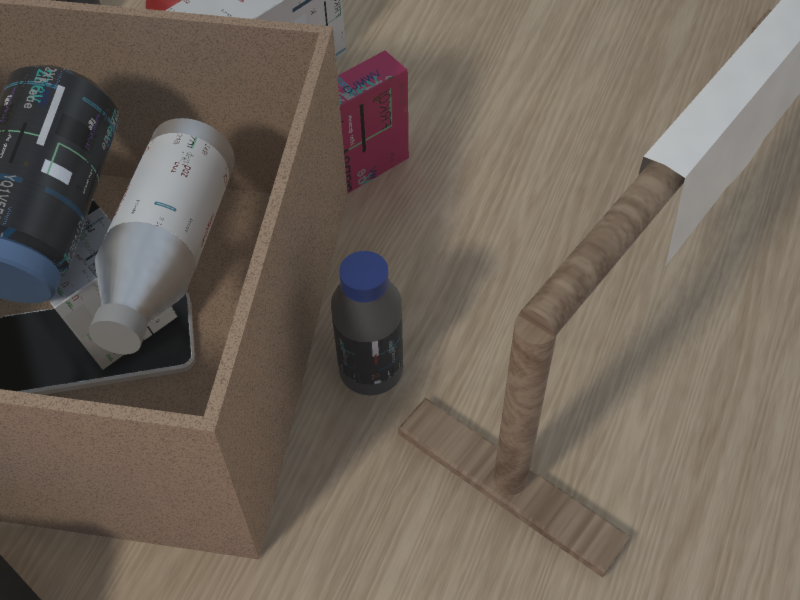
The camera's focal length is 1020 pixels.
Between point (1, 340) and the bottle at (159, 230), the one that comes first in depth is the bottle at (159, 230).
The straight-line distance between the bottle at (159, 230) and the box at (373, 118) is 225 millimetres.
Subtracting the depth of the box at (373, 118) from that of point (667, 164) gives -212 millimetres.
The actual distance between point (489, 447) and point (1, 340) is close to 350 millimetres.
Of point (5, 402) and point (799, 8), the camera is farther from point (799, 8).
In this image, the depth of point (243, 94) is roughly 721 millimetres.
